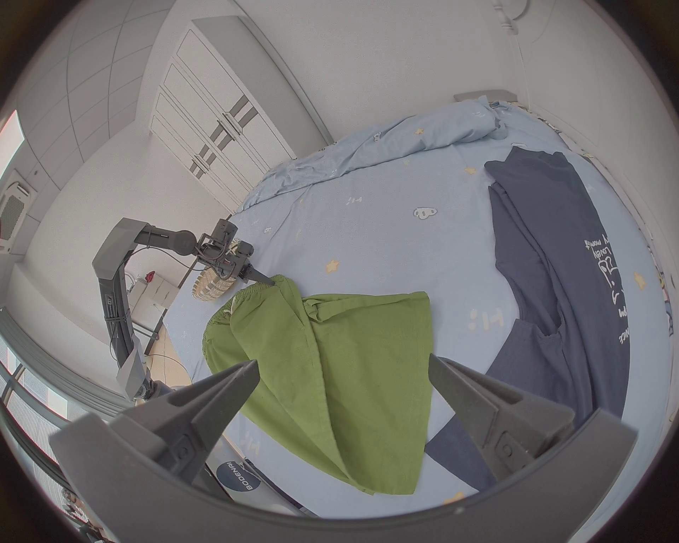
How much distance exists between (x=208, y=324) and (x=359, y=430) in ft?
1.449

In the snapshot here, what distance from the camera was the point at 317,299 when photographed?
1.126ft

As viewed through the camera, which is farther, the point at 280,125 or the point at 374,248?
the point at 280,125

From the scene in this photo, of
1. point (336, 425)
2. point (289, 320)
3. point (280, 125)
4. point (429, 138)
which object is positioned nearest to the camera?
point (336, 425)

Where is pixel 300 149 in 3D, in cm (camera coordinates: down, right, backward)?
(-99.6, -31.5, -130.8)

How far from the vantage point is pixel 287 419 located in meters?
0.230

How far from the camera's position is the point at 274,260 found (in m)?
0.543

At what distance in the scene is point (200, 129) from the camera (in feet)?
3.886

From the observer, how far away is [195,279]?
911mm

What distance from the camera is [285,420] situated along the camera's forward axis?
0.755 feet

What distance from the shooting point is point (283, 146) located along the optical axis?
1.230 m

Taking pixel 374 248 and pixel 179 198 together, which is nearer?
pixel 374 248

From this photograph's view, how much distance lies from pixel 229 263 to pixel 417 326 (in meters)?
0.413

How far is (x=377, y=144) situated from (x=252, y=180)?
1515 millimetres

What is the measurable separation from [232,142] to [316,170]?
1204 millimetres

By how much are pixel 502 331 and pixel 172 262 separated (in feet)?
12.735

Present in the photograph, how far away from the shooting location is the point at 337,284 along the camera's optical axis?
36.8 centimetres

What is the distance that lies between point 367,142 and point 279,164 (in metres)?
1.008

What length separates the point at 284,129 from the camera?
3.801 ft

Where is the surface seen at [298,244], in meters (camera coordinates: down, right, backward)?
(-0.080, -0.120, -0.530)

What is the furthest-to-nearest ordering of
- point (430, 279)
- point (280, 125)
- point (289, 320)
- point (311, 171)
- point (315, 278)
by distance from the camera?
point (280, 125), point (311, 171), point (315, 278), point (289, 320), point (430, 279)

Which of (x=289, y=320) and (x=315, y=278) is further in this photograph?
(x=315, y=278)

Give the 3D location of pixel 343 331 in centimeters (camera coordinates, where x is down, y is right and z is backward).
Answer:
(9.7, 0.7, -29.2)
